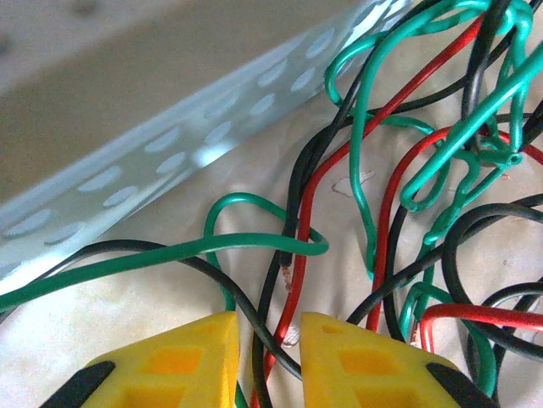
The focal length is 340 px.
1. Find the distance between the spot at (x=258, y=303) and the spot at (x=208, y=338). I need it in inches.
Roughly 1.1 in in a straight line.
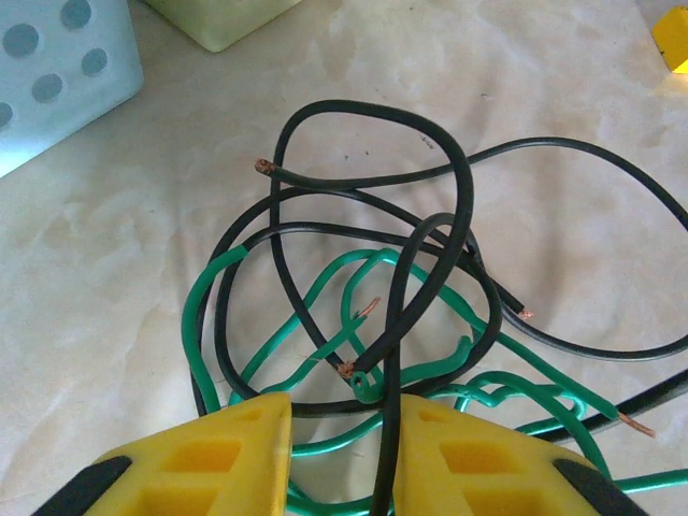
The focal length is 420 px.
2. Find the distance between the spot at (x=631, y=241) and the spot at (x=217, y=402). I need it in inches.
Roughly 6.3 in in a straight line.
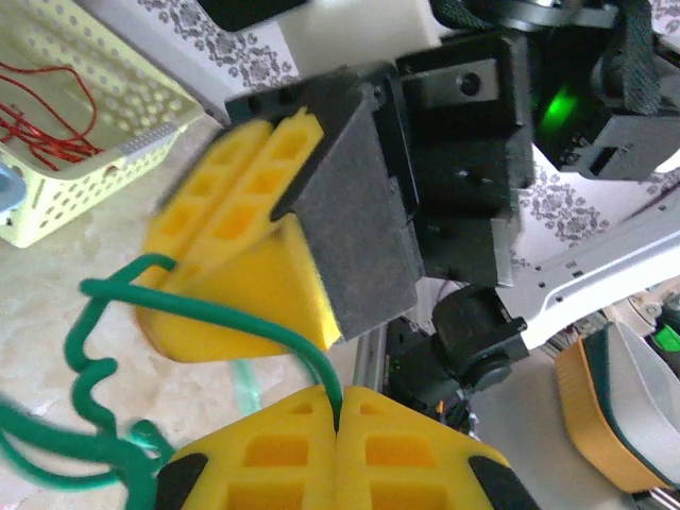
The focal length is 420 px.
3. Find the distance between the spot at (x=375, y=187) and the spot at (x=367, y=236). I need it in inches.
Roughly 0.5 in in a straight line.
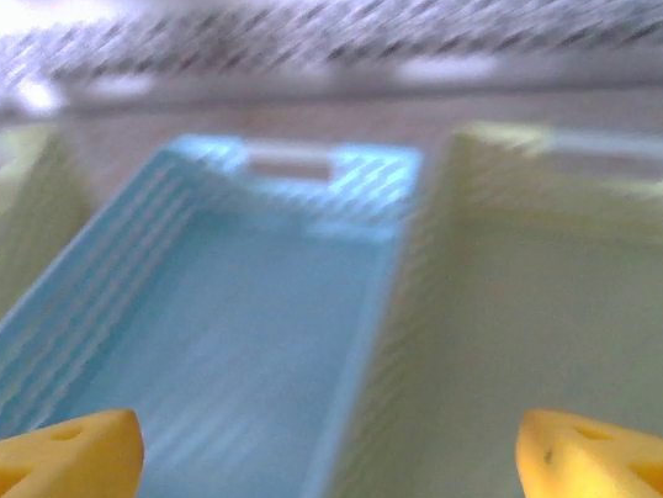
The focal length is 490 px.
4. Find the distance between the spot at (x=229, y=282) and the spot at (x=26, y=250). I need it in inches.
Roughly 6.2 in in a straight line.
